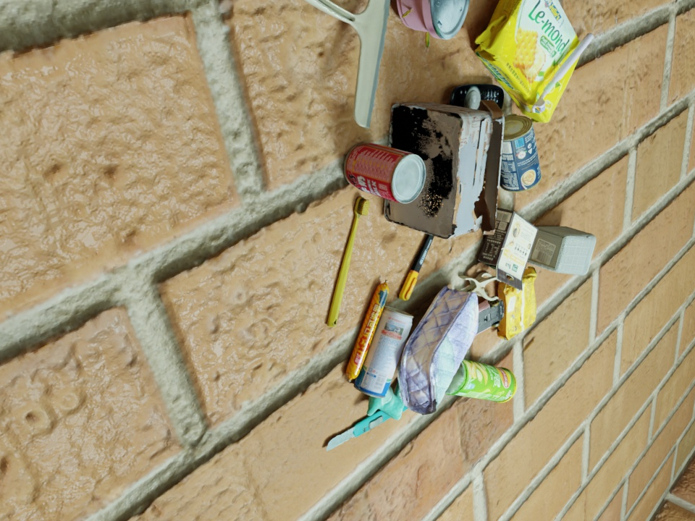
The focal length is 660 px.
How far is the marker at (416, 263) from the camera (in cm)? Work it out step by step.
Edges: (429, 234), (402, 300)
Real size parallel to the image plane ≈ 11.4 cm
Size in pixels = sqrt((429 - 402)^2 + (300 - 234)^2) = 71 px
Depth = focal length * real size / size in pixels = 660 * 11.4 / 71 = 106.0 cm
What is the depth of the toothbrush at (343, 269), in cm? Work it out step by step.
Edges: (363, 197), (332, 326)
Real size parallel to the image plane ≈ 18.7 cm
Size in pixels = sqrt((363 - 332)^2 + (326 - 197)^2) = 133 px
Depth = focal length * real size / size in pixels = 660 * 18.7 / 133 = 92.8 cm
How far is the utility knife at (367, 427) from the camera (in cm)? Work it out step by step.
Edges: (326, 445), (403, 409)
Real size parallel to the image plane ≈ 14.0 cm
Size in pixels = sqrt((403 - 326)^2 + (445 - 409)^2) = 85 px
Depth = focal length * real size / size in pixels = 660 * 14.0 / 85 = 108.7 cm
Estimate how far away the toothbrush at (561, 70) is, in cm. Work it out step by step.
Edges: (590, 33), (533, 111)
Real size parallel to the image plane ≈ 16.0 cm
Size in pixels = sqrt((590 - 533)^2 + (111 - 33)^2) = 97 px
Depth = focal length * real size / size in pixels = 660 * 16.0 / 97 = 108.9 cm
